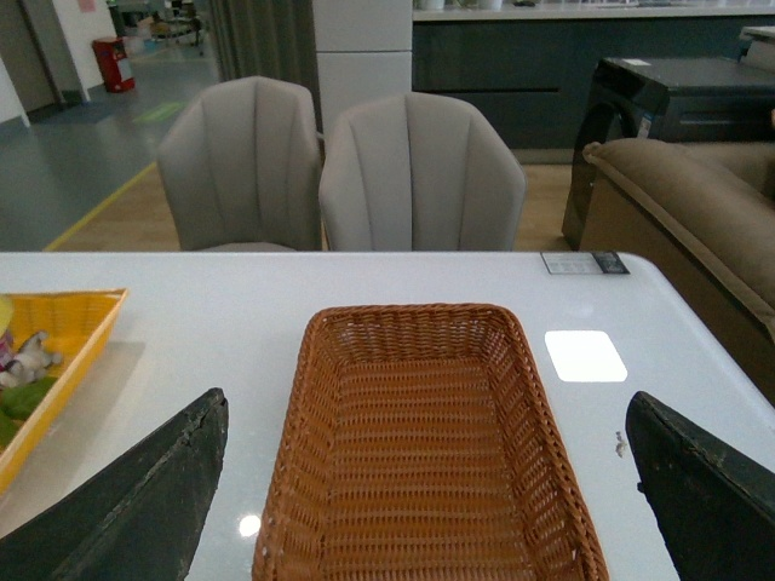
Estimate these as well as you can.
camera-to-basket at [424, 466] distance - 18.3 inches
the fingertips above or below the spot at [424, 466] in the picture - above
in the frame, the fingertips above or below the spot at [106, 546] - above
